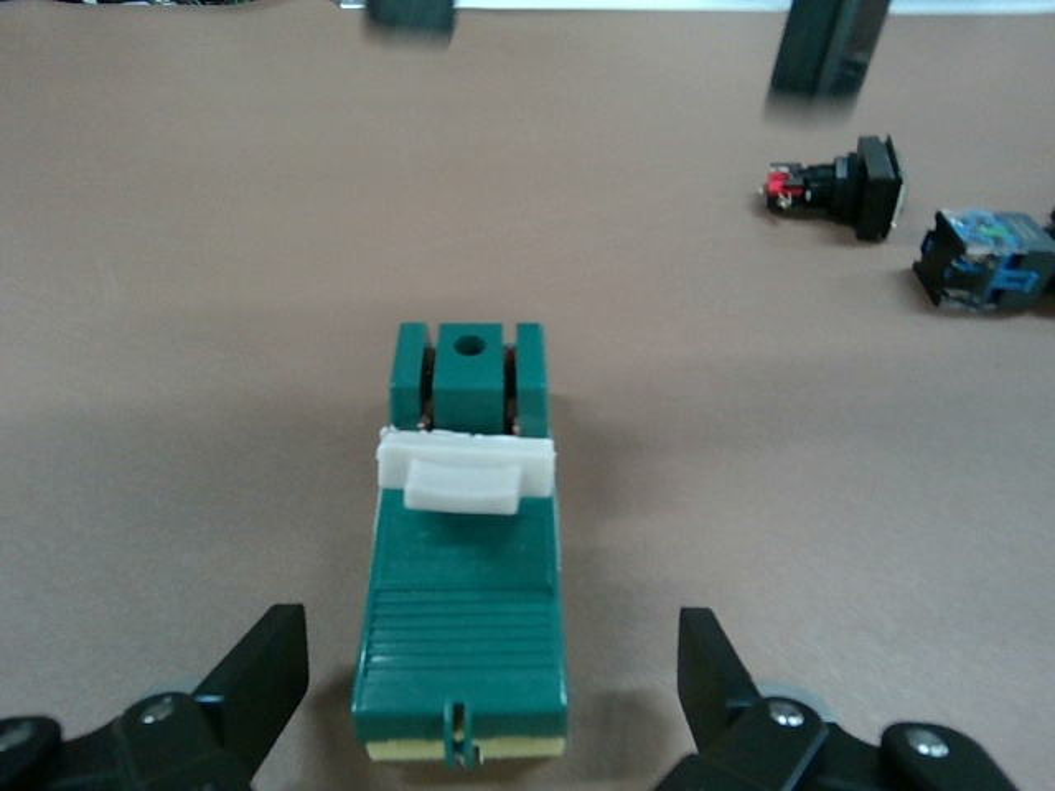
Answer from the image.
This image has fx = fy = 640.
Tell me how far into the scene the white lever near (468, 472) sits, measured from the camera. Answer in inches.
about 5.4in
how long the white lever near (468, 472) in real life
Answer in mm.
about 37mm
